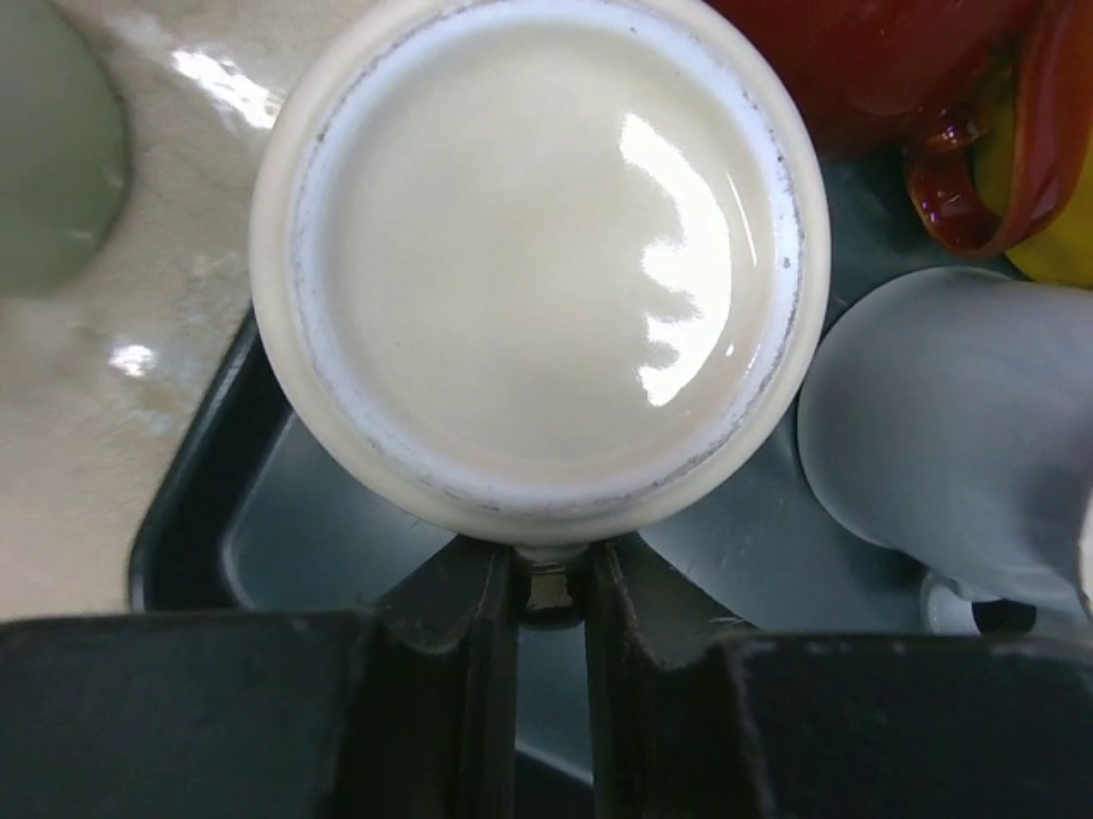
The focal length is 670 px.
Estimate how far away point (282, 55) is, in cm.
17.3
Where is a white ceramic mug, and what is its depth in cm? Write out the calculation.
Pixel: (540, 263)
Edges: (253, 273), (827, 273)
Size in the image = 827 - 253 = 574 px
Actual size ≈ 7.8 cm
Distance = focal length · actual size / size in the image = 670 · 7.8 / 574 = 9.1 cm
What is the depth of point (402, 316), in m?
0.09
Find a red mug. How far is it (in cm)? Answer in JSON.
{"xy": [878, 72], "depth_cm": 13.9}
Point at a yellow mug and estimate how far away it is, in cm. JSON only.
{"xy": [1056, 256], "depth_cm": 17.1}
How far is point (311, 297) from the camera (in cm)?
8.7
